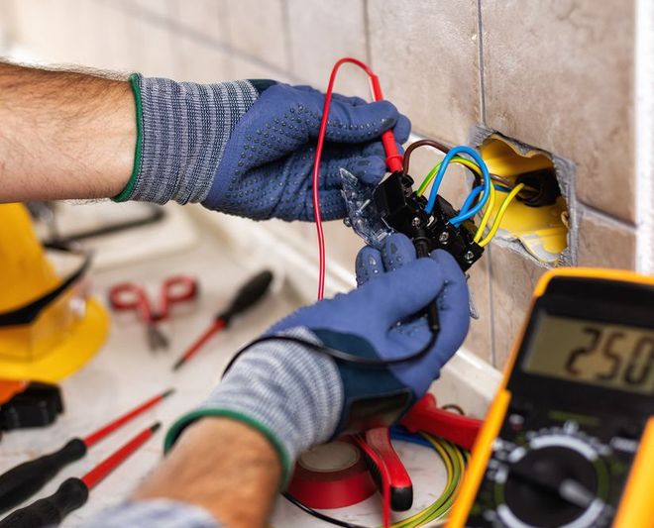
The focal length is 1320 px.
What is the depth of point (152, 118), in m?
0.796
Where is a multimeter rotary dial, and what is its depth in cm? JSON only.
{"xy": [550, 480], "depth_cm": 63.7}
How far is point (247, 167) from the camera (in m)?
0.803
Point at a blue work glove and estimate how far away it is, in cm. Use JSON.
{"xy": [351, 327], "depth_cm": 68.3}
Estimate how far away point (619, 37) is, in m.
0.677
